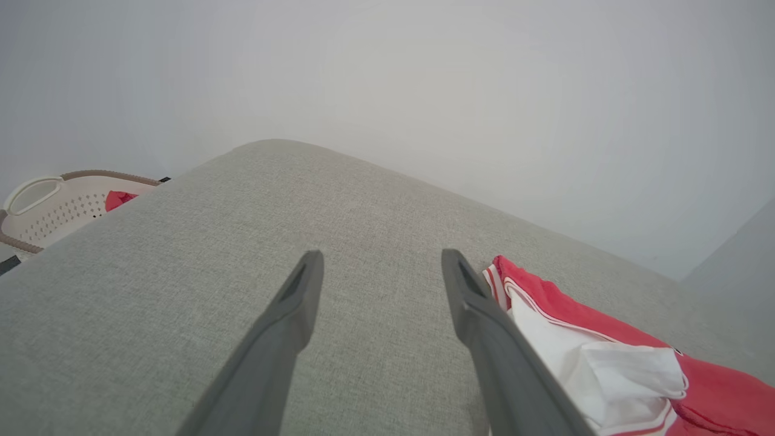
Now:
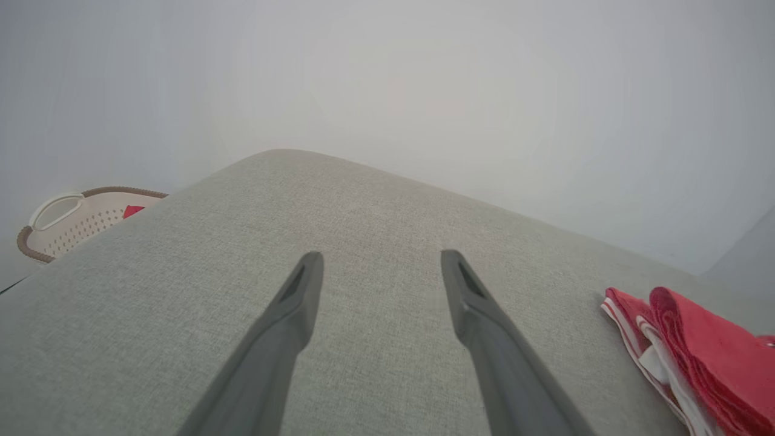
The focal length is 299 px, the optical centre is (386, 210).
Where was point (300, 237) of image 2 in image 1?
[299, 236]
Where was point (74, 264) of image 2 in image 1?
[59, 261]
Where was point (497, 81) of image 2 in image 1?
[498, 82]
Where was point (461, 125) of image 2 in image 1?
[459, 123]
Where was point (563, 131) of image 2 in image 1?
[560, 136]
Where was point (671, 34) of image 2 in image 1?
[671, 46]
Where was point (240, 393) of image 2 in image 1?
on the gripper
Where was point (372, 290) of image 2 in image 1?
[374, 295]
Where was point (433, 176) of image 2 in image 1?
[429, 174]
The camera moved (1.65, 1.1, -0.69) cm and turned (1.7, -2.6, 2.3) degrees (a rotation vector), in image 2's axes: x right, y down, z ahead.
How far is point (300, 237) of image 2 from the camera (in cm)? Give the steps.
Same point in image 1: (299, 236)
Lens distortion: small
Without the rotation = (299, 236) rotated by (-1.7, 2.6, -2.3) degrees = (315, 248)
Disparity in x = 315 - 300 = 15 px
Pixels from centre = 315 - 386 = -71 px
Depth = (focal length * move right - pixels from centre * move ahead) / disparity = (299 * 1.65 - (-71) * (-0.69)) / 15 = (493.35 - 48.99) / 15 = 444.36 / 15 = 29.6 cm
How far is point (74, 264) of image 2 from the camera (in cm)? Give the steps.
Same point in image 1: (59, 261)
Lens distortion: too large to triangulate
Depth: about 22.4 cm
